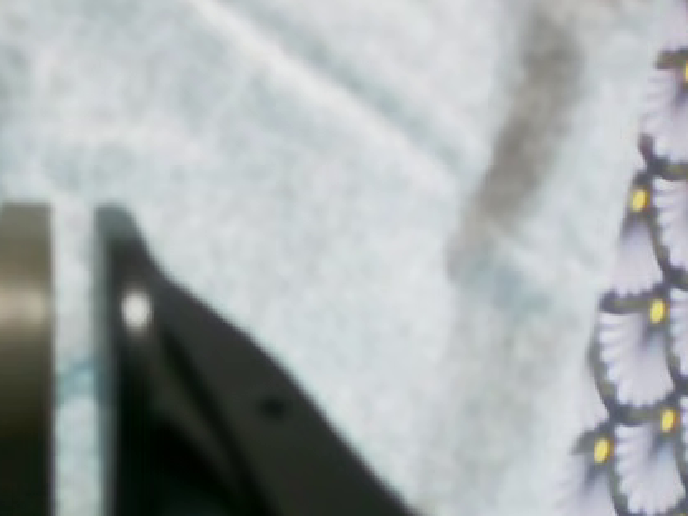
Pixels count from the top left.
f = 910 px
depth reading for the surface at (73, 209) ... 150 mm.
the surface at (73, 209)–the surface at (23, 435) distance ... 70 mm.
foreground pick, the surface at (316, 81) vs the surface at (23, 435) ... The surface at (23, 435).
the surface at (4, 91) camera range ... 142 mm.
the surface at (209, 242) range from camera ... 168 mm.
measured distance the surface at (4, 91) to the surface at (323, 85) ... 67 mm.
